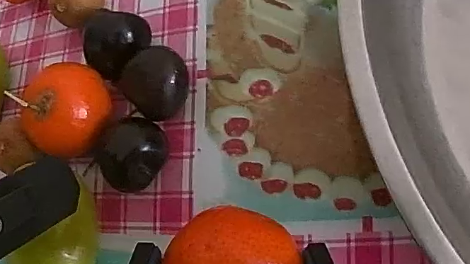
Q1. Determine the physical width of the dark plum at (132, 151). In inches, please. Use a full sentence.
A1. The dark plum at (132, 151) is roughly 1.0 inches across.

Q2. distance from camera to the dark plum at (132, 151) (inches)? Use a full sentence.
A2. In camera coordinates, the dark plum at (132, 151) has a depth of 5.8 inches.

